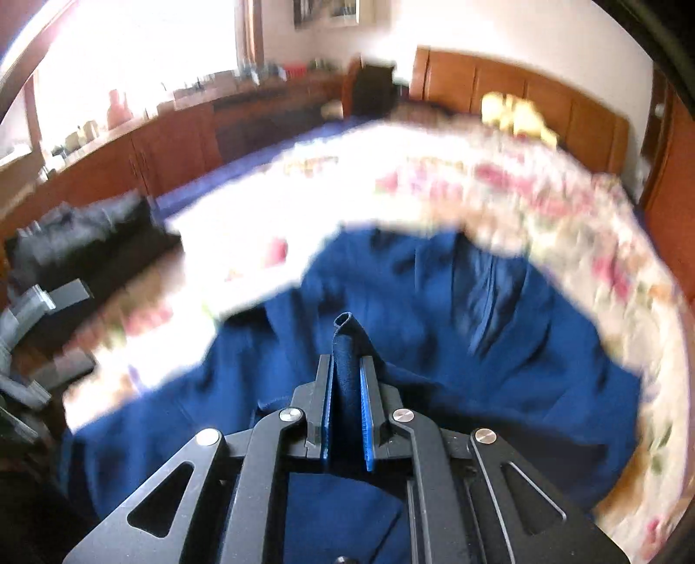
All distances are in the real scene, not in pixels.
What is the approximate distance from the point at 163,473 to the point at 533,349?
26.0cm

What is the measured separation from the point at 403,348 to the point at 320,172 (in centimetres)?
49.2

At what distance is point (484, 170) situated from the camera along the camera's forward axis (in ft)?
2.077

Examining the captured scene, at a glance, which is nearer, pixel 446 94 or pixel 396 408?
pixel 396 408

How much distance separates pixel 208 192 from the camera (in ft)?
1.679

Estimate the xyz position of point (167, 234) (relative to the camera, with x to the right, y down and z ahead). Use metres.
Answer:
(-0.319, -0.111, 0.390)

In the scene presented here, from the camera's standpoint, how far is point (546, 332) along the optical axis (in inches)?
7.92

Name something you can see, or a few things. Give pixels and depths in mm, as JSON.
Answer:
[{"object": "blue jacket", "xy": [478, 329], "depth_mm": 214}]

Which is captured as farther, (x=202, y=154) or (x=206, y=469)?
(x=202, y=154)

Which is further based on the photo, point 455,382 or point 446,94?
point 446,94

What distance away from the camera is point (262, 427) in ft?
0.217

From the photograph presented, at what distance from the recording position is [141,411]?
0.224m

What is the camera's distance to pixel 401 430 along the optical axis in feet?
0.222

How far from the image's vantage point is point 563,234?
0.422m

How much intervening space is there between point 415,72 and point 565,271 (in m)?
1.572

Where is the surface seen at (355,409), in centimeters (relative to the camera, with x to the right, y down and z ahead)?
(0.3, 4.0, 8.9)

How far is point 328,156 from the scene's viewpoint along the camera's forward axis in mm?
640

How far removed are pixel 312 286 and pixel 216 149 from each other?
1.230m
